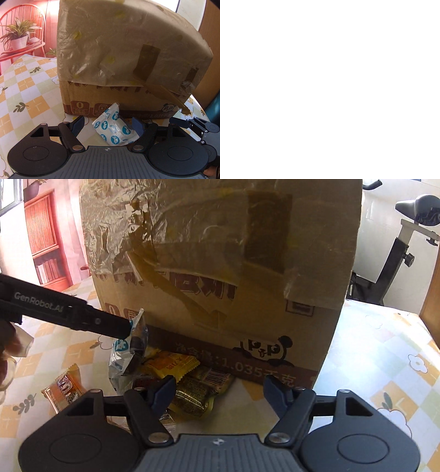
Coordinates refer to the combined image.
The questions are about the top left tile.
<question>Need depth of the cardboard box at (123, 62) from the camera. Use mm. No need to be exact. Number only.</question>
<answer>128</answer>
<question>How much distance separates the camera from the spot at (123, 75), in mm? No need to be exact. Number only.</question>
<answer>141</answer>
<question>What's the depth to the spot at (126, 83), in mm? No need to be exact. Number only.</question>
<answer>150</answer>
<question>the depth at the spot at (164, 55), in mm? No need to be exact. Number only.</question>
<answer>122</answer>
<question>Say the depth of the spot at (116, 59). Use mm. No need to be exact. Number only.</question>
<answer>126</answer>
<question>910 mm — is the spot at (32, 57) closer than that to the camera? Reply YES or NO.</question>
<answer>YES.</answer>
